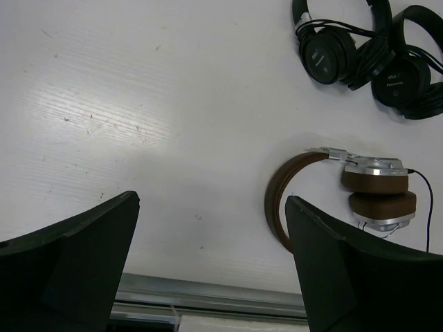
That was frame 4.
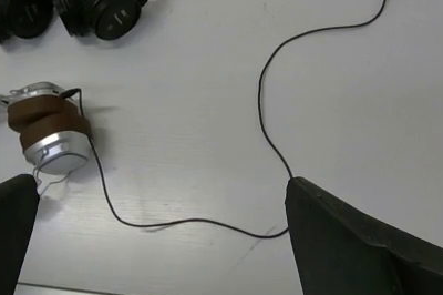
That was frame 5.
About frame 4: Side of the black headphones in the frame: right.
